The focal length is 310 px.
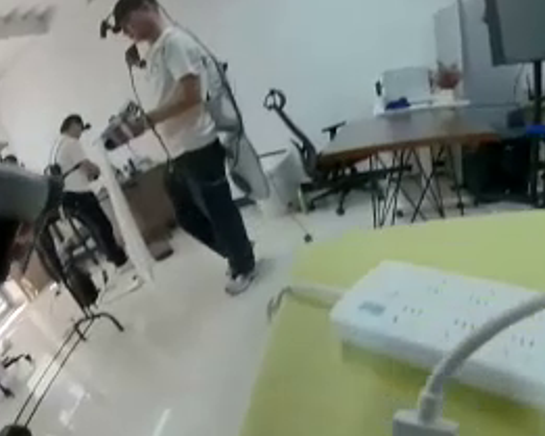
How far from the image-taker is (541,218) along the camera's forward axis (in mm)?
327

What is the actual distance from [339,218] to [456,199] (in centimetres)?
95.6

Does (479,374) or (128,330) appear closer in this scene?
(479,374)

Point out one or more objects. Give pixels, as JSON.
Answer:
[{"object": "person", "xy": [180, 82]}, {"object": "power strip", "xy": [491, 338]}]

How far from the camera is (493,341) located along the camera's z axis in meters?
0.148

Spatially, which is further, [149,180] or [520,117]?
[149,180]

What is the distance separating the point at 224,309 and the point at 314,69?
2.232 m

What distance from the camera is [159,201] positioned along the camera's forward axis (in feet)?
12.338

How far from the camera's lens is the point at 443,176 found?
103.31 inches

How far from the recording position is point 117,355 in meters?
2.046

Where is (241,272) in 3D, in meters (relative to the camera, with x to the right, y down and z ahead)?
(-0.210, 0.344, 2.165)

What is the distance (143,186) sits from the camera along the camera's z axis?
3.725 m

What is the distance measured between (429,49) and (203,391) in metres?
3.078

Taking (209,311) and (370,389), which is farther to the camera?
(209,311)

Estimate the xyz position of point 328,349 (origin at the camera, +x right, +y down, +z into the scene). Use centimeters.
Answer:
(4.1, 10.5, 24.2)

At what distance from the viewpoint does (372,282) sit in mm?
256

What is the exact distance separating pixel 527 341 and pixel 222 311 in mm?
1966

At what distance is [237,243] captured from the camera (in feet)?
6.896
